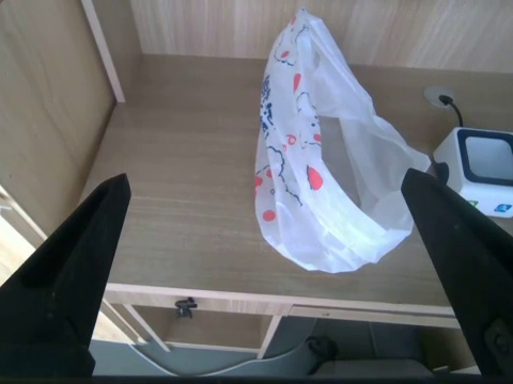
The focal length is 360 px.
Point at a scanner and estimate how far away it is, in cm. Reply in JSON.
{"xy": [490, 164], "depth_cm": 47.5}
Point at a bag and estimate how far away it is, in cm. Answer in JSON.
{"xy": [317, 159], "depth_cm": 37.8}
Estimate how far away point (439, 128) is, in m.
0.590
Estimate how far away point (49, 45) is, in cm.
42.7
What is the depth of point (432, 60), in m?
0.653
